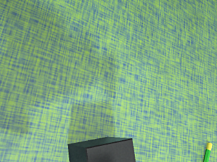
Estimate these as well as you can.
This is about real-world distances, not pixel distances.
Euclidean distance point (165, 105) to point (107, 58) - 11.6 centimeters
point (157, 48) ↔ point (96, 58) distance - 11.3 centimeters
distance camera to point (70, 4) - 24.9 centimeters
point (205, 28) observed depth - 39.2 centimeters
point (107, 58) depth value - 25.9 centimeters
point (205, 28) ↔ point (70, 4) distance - 27.7 centimeters
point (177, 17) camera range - 35.6 centimeters
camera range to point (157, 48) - 31.1 centimeters
